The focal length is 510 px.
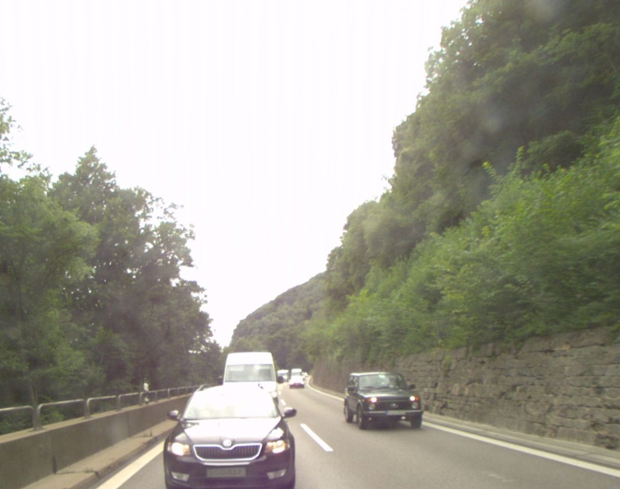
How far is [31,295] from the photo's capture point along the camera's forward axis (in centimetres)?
2077

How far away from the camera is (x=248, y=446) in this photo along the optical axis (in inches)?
274

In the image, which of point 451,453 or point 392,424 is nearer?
point 451,453

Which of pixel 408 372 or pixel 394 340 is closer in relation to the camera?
pixel 408 372

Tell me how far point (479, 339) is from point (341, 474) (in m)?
8.56

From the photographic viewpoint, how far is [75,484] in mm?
6801

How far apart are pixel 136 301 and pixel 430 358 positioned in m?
20.1

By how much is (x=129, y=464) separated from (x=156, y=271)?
25742 millimetres

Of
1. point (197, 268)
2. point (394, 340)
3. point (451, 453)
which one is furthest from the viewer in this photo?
point (197, 268)

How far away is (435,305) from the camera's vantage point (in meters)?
23.3

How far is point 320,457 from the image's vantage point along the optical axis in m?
10.0

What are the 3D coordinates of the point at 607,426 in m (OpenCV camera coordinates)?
(5.23, 3.25, 9.30)

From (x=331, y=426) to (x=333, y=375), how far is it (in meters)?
32.8

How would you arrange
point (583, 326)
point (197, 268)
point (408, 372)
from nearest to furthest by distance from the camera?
point (583, 326)
point (408, 372)
point (197, 268)

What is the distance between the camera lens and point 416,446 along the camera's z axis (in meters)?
11.4

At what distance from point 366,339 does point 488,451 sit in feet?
69.2

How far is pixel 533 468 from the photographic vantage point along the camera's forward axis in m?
8.63

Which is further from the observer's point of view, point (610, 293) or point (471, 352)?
point (471, 352)

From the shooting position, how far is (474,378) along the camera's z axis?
15234 mm

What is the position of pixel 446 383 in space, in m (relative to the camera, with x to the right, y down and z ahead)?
(4.53, 4.66, 17.24)

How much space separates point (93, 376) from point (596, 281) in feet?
69.8

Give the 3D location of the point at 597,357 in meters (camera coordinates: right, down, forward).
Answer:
(5.42, 2.22, 10.34)

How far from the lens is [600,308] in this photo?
10.9m
